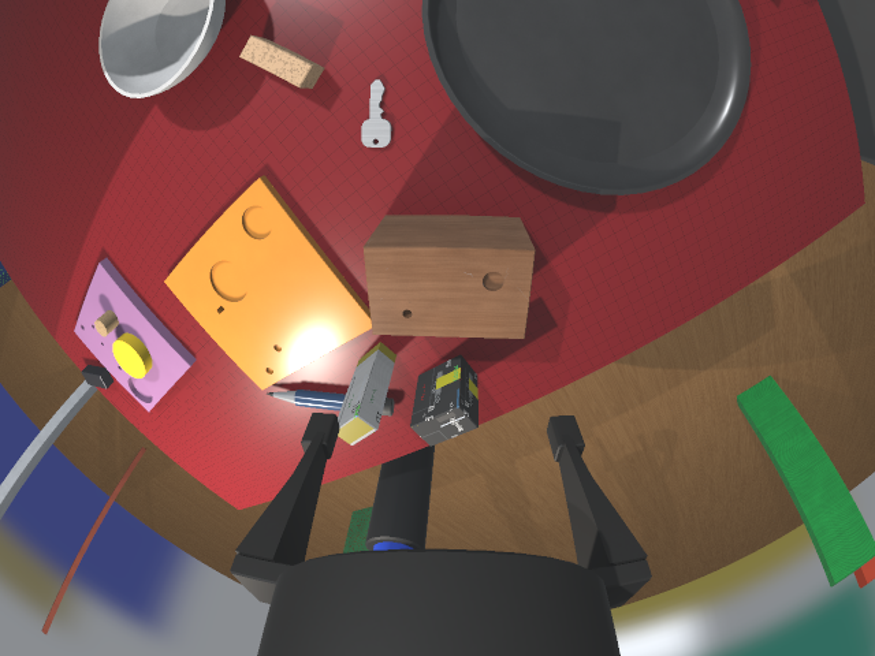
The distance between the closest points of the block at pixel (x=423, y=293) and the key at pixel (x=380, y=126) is 48mm.
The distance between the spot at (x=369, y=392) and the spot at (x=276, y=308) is 108mm.
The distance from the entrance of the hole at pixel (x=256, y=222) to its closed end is 3mm.
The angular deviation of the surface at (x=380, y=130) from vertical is 90 deg.
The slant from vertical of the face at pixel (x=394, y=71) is 90 deg.
